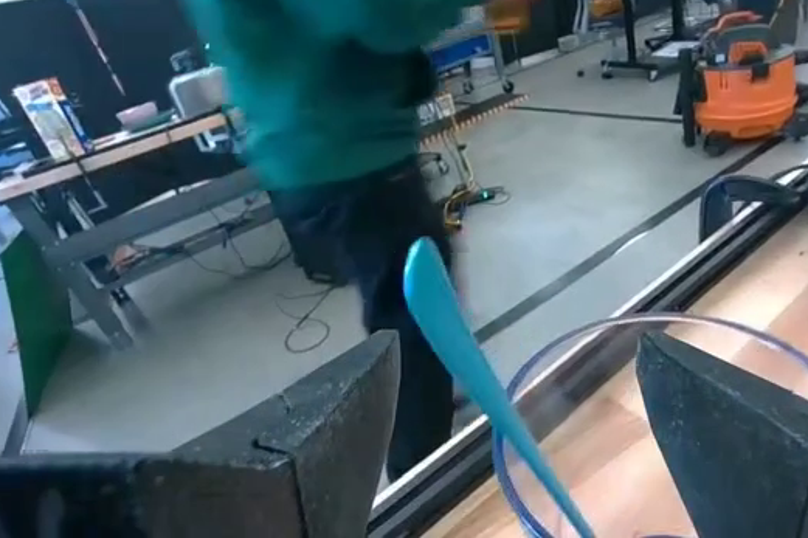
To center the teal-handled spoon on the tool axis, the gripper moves 2.0 centimetres to the left and 0.9 centimetres up.
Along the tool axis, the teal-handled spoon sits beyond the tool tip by 0.9 centimetres.
